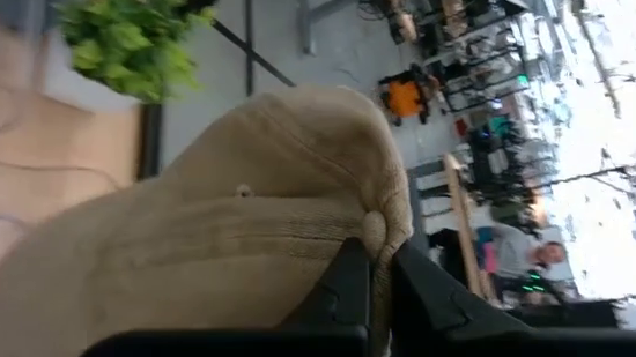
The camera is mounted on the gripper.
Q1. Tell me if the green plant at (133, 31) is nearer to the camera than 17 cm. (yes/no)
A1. no

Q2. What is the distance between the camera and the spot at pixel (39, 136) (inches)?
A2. Maybe 13.7 in.

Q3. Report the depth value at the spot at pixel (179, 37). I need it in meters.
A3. 0.332 m from the camera.

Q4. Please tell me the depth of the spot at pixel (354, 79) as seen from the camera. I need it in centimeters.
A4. Somewhere near 373.1 cm.

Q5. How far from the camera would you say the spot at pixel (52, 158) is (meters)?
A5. Somewhere near 0.351 m.

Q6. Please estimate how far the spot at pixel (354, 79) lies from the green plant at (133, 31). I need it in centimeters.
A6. Straight line: 357.8 cm.

